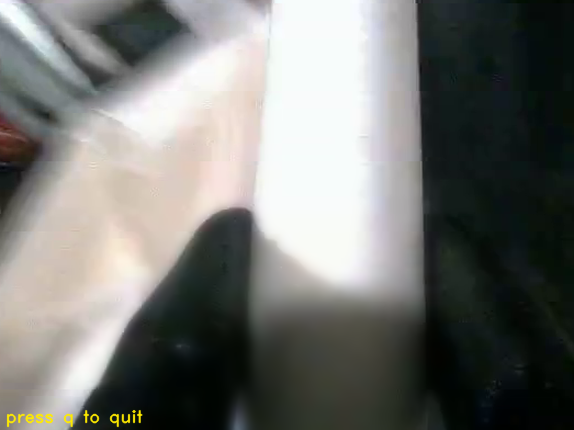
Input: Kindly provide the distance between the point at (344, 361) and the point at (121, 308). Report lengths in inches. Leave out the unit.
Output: 12.0
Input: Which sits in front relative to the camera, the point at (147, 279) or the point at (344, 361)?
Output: point at (344, 361)
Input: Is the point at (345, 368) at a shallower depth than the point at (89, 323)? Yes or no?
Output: yes
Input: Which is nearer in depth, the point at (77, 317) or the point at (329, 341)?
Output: point at (329, 341)
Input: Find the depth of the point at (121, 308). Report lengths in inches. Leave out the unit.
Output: 13.5
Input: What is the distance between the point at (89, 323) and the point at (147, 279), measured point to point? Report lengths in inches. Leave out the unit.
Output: 2.2
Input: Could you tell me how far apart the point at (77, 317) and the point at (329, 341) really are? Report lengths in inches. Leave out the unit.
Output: 13.5
